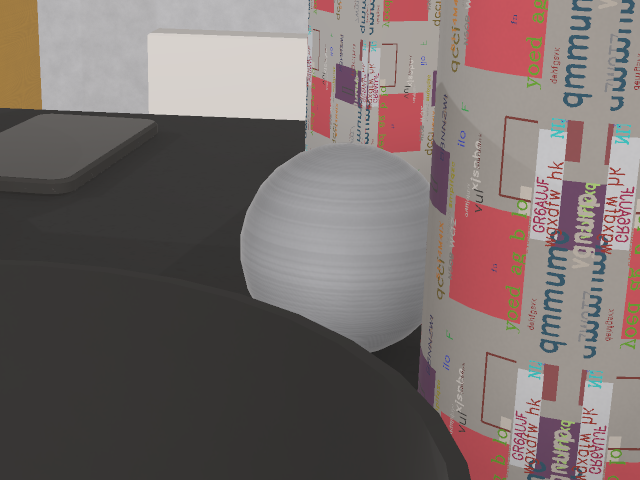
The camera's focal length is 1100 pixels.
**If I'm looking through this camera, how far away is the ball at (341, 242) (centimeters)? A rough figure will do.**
31

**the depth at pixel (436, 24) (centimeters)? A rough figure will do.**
54

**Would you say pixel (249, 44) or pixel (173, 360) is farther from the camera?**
pixel (249, 44)

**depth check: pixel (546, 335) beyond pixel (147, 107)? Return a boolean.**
false

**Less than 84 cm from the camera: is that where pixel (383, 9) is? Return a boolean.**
true

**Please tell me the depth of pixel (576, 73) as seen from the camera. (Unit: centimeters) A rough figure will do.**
22

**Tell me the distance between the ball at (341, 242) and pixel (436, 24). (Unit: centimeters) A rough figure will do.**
25

